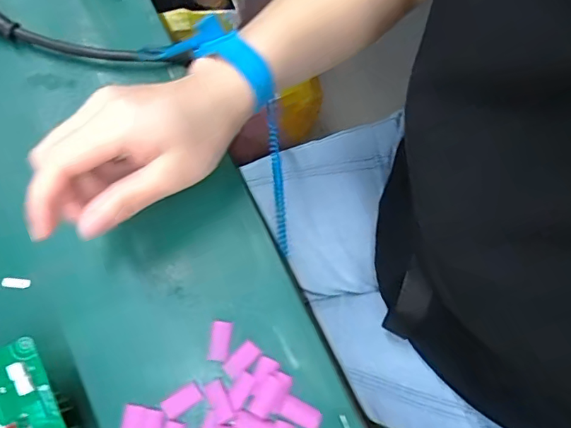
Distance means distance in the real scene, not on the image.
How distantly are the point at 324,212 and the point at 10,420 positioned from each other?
0.340 meters

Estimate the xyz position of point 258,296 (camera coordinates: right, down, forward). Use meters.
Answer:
(-0.018, 0.057, 0.336)

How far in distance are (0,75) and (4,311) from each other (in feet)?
0.594

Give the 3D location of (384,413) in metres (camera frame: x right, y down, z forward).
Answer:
(0.098, 0.199, 0.498)

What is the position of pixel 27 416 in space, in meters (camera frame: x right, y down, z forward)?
(-0.139, 0.109, 0.258)

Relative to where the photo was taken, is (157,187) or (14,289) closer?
(157,187)

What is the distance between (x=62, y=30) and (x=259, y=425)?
32.2 cm

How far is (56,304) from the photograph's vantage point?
323 millimetres

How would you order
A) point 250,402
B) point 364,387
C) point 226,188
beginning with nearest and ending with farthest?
1. point 250,402
2. point 226,188
3. point 364,387

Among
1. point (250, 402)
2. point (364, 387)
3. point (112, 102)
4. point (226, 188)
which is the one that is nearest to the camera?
point (112, 102)

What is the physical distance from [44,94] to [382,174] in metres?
0.330

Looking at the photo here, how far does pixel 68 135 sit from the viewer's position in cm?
25.8

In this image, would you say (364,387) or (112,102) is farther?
(364,387)

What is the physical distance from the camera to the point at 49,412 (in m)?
0.259

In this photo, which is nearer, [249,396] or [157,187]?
[157,187]

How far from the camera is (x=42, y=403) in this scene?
0.260 m

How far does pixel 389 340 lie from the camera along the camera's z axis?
1.601 feet

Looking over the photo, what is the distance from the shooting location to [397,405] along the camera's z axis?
488 mm

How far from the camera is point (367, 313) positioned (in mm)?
512

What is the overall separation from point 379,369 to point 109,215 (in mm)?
329

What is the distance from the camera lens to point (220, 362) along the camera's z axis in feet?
1.039

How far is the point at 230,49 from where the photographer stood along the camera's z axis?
1.028 feet
